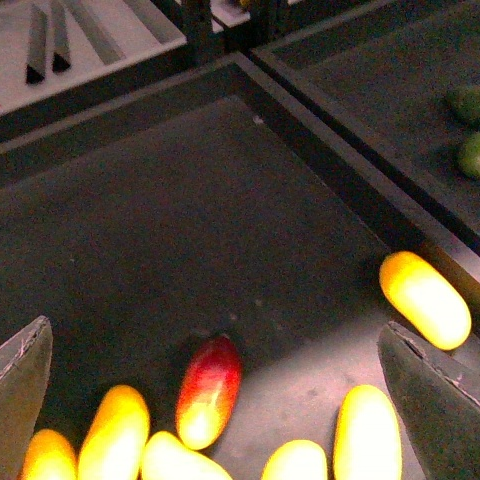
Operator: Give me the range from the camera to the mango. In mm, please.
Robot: 407 millimetres
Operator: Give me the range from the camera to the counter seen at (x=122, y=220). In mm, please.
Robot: 640 millimetres
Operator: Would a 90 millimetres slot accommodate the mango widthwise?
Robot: yes
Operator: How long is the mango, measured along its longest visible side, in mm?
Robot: 123 millimetres
